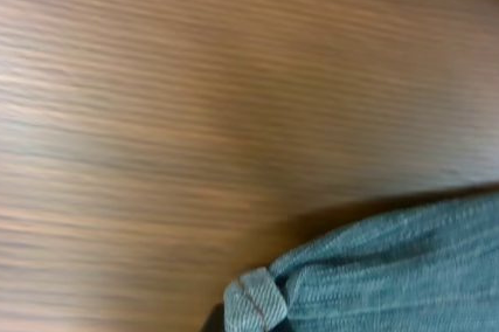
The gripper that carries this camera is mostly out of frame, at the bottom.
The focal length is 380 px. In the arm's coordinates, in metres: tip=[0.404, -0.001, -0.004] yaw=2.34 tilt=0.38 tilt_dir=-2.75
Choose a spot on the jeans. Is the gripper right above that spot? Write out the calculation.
Jeans: at (451, 299)
Where the gripper would land: (243, 309)
Gap right in the picture: about 0.062 m
Gap up in the picture: about 0.000 m
Picture right, in the arm's axes = (cos(yaw), sin(yaw)) = (cos(2.34), sin(2.34)) = (-0.696, 0.718)
Picture up, in the arm's axes = (-sin(yaw), cos(yaw)) = (-0.718, -0.696)
Move = gap right * picture right + gap up * picture up = 0.062 * (-0.696, 0.718) + 0.000 * (-0.718, -0.696) = (-0.043, 0.045) m
Goal = tip + move = (0.404, -0.001) + (-0.043, 0.045) = (0.361, 0.044) m
Length of the move = sqrt((-0.043)^2 + 0.045^2) = 0.062 m
Lined up (within 0.02 m)? 0.062 >= 0.02, so no
